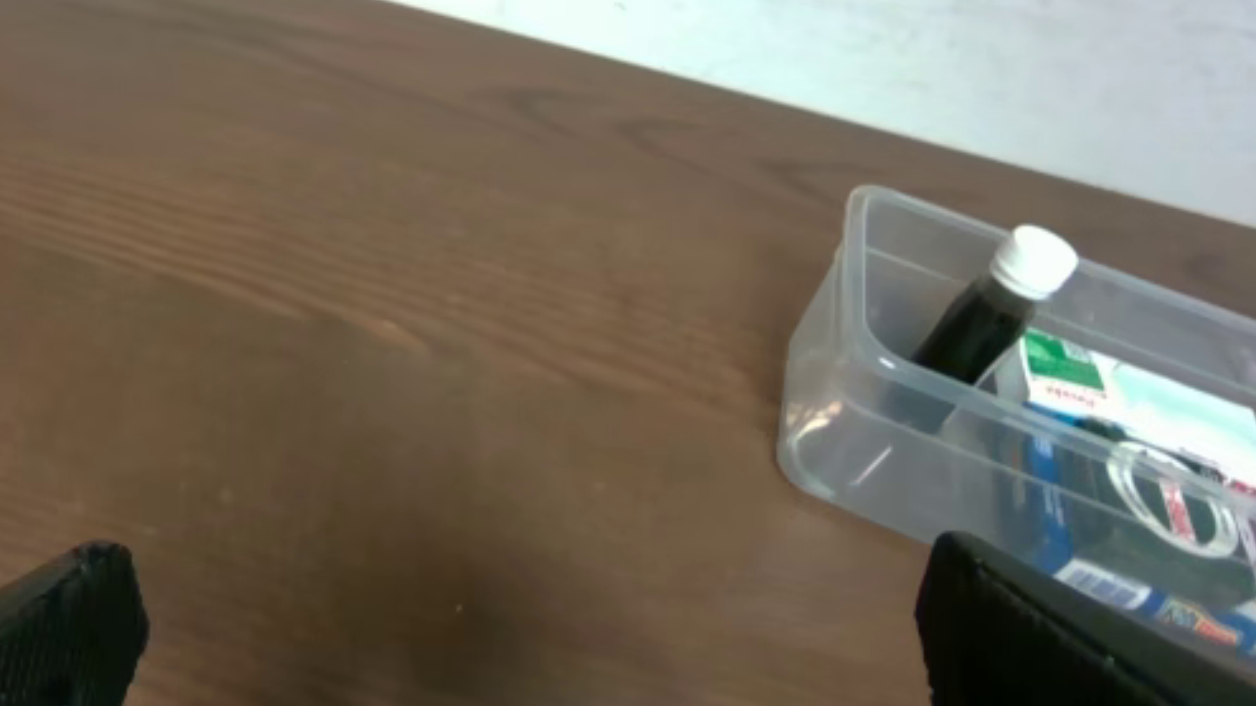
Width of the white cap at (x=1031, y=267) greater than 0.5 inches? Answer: yes
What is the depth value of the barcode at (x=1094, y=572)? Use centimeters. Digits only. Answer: 35.3
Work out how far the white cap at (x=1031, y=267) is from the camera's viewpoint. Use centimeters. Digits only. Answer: 36.0
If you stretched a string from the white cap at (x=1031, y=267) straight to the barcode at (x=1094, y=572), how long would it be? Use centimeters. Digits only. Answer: 13.4
